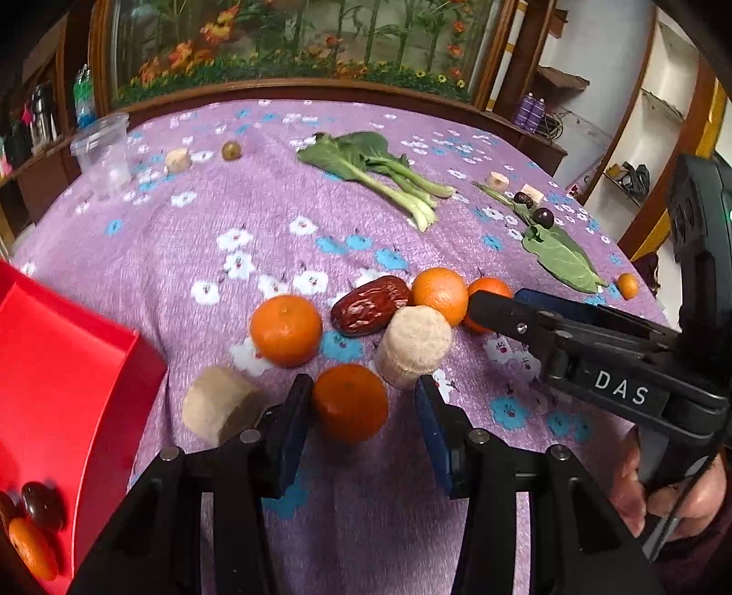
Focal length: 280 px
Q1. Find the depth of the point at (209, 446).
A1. The point at (209, 446) sits about 10.0 cm away.

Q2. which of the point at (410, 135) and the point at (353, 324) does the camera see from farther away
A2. The point at (410, 135), I'd say.

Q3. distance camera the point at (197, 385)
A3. Approximately 8.8 cm.

